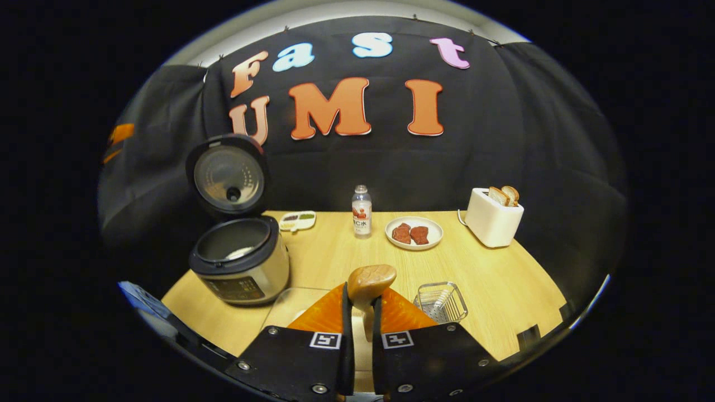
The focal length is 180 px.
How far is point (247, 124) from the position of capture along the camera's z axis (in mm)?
716

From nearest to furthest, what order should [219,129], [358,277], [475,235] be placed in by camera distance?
[358,277] → [475,235] → [219,129]

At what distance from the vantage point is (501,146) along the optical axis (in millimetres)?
616

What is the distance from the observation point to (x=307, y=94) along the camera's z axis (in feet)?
2.067

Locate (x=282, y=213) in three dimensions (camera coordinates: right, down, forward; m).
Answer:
(-0.392, 0.050, 0.856)

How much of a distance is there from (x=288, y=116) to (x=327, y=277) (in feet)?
2.527

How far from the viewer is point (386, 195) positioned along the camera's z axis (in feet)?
2.704

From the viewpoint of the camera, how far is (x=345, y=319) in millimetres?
84

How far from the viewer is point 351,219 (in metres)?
0.777

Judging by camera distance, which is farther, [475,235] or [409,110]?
[409,110]

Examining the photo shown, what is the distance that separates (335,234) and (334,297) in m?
0.552

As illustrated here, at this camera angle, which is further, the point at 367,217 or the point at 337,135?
the point at 337,135

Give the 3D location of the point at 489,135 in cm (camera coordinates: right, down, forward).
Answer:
(61.0, -37.1, 61.2)

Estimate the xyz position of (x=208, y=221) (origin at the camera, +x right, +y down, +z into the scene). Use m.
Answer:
(-0.510, 0.065, 0.440)

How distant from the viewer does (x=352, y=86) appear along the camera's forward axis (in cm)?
60.6

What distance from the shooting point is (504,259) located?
391 millimetres

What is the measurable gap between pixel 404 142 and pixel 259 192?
0.601m

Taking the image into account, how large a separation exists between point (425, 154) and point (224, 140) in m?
0.734

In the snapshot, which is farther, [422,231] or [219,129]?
[219,129]

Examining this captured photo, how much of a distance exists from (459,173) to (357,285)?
2.646 ft

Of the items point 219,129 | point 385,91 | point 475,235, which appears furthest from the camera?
point 219,129

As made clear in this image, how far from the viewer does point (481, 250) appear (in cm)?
46.5

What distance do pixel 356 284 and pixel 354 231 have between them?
0.530m
